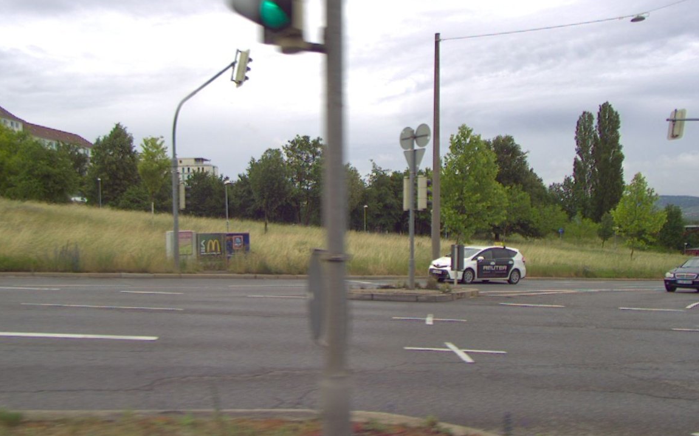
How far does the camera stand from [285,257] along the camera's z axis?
23.7 meters

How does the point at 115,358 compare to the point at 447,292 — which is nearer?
the point at 115,358

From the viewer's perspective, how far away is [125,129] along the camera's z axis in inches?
2981

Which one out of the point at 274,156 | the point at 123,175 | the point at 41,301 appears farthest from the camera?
the point at 123,175

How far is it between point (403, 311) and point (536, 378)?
5.35 meters

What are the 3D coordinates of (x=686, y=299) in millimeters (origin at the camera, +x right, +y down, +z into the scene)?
(9586, 2275, 18245)

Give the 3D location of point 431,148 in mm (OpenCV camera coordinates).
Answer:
(3801, -3131, 29265)

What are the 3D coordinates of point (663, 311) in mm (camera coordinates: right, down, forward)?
(7229, 2121, 14683)

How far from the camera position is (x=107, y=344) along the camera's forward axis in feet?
23.2

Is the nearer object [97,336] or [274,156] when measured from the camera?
[97,336]

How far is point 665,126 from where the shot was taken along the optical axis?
23070mm

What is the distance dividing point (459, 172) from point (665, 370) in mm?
29505

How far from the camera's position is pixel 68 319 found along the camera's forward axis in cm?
842

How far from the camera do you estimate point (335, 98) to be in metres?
2.90

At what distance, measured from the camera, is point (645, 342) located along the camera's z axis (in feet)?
32.5

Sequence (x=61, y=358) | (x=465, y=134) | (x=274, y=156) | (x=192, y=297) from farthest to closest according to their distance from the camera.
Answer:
1. (x=274, y=156)
2. (x=465, y=134)
3. (x=192, y=297)
4. (x=61, y=358)

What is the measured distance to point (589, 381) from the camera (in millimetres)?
6844

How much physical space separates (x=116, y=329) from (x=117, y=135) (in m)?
71.8

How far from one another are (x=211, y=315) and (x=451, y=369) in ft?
15.1

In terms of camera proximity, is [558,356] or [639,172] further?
[639,172]

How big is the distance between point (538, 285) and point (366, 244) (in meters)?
10.8

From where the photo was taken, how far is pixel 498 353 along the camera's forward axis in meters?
8.26

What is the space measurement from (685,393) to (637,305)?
9426 millimetres
